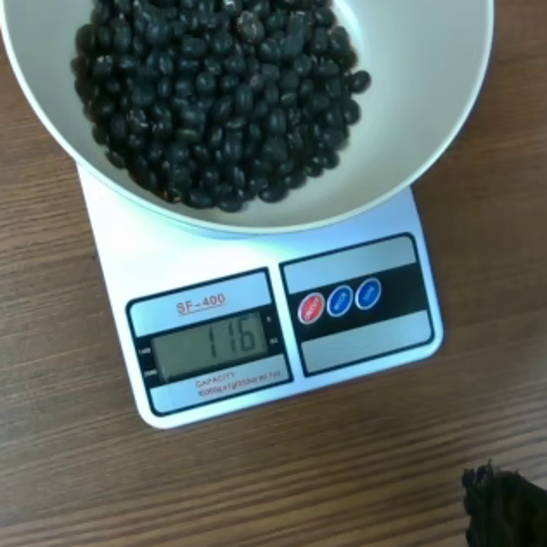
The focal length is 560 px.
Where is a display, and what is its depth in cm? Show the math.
Location: (222, 341)
Endpoints: (155, 361), (264, 332)
Size in the image = sqrt((264 - 155)^2 + (361 - 332)^2) = 113 px
Physical size ≈ 5.2 cm
Distance from the camera = focal length * physical size / size in the image = 560 * 5.2 / 113 = 25.8 cm
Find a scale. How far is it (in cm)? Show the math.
Location: (260, 315)
Endpoints: (112, 302), (421, 228)
Size in the image = sqrt((421 - 112)^2 + (302 - 228)^2) = 318 px
Physical size ≈ 15.1 cm
Distance from the camera = focal length * physical size / size in the image = 560 * 15.1 / 318 = 26.6 cm
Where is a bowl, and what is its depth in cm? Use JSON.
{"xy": [418, 25], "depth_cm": 22.7}
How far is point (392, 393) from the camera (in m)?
0.286
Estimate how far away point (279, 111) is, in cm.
23.0
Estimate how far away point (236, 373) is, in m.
0.262
